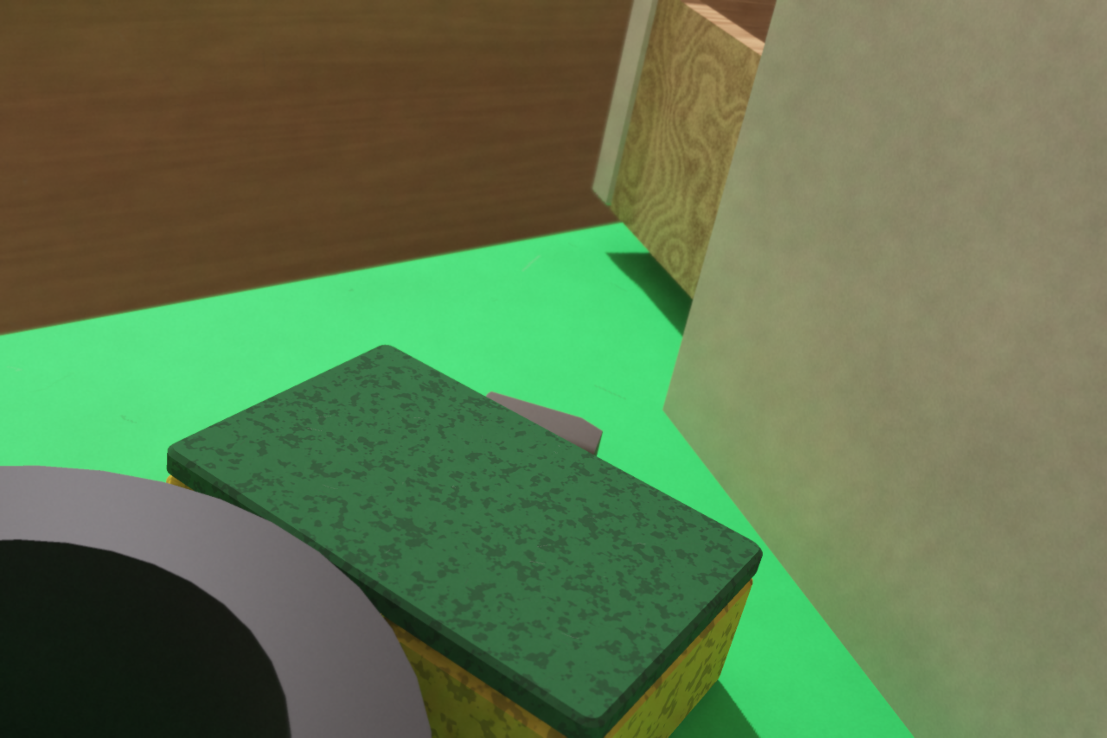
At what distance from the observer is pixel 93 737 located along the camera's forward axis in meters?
0.198

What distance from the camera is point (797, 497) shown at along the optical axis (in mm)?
280

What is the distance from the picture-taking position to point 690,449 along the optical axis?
32.2 centimetres

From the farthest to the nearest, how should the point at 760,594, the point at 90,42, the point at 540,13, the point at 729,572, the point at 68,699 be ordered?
1. the point at 540,13
2. the point at 90,42
3. the point at 760,594
4. the point at 729,572
5. the point at 68,699

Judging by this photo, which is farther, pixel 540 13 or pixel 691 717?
pixel 540 13

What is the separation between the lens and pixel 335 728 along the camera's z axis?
0.519 ft

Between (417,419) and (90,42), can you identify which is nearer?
(417,419)

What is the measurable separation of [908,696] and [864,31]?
13.7 centimetres

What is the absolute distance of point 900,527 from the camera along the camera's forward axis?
0.811ft

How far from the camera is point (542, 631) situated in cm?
20.1

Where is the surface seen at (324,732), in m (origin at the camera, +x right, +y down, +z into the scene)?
(-0.030, 0.047, 0.157)

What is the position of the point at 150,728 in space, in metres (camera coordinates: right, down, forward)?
(-0.065, 0.058, 0.195)

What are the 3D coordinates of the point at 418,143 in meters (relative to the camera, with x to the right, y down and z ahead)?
(-0.066, -0.110, 0.594)

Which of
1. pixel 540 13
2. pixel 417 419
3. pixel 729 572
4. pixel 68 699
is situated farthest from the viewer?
pixel 540 13

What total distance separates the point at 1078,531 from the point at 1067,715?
0.032 m

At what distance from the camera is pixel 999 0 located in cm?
21.8

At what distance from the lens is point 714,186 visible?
0.353 metres

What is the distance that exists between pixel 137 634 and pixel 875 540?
5.83 inches

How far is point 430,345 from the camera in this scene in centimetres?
34.3

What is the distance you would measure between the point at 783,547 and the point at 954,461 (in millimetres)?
62

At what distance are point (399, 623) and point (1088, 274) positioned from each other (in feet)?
0.420

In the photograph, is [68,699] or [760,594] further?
[760,594]

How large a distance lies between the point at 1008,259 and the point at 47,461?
0.203 m
